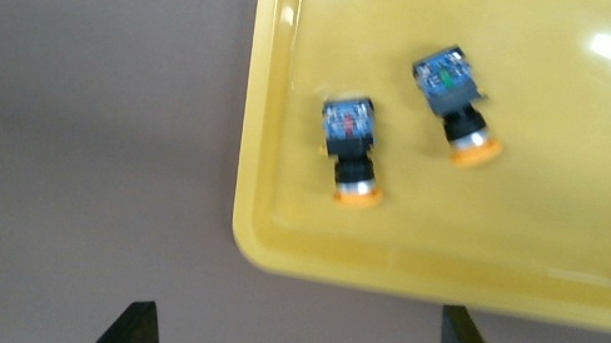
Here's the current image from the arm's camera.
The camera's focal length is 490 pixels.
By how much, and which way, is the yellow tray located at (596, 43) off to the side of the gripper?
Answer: 19.8 centimeters to the right
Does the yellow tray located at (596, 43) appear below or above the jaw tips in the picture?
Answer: above
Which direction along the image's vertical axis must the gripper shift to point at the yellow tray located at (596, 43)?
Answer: up
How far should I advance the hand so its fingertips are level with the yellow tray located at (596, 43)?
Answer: about 19.0 centimeters
